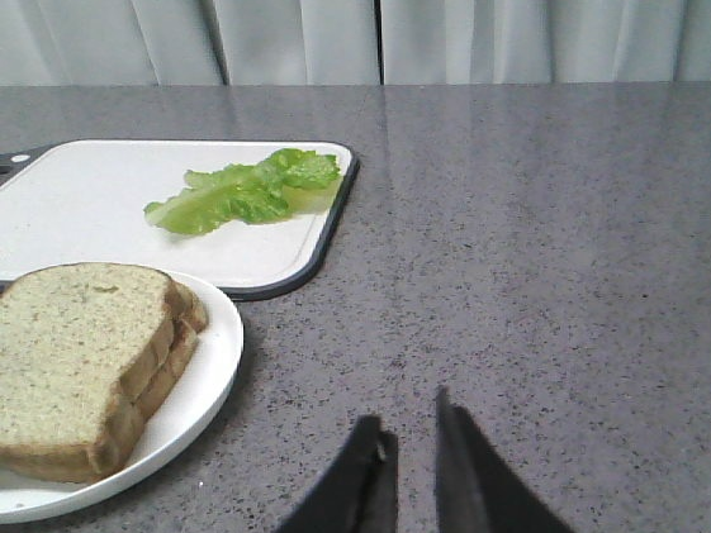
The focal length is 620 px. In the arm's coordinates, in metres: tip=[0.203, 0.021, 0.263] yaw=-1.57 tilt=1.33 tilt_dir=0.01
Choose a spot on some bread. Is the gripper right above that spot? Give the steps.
Bread: at (70, 347)
Spot straight below the gripper: (417, 459)
Gap right in the image ≈ -0.181 m
Gap up in the image ≈ 0.169 m
Image right, in the arm's axes = (cos(yaw), sin(yaw)) = (cos(-1.57), sin(-1.57)) = (0.001, -1.000)
Image up, in the arm's axes = (-sin(yaw), cos(yaw)) = (1.000, 0.001)
Move = gap right * image right + gap up * image up = -0.181 * (0.001, -1.000) + 0.169 * (1.000, 0.001) = (0.169, 0.181) m
Goal = tip + move = (0.203, 0.021) + (0.169, 0.181) = (0.372, 0.202) m
Distance to move = sqrt(0.169^2 + 0.181^2) = 0.248 m
Lined up (within 0.02 m)? 0.248 >= 0.02, so no
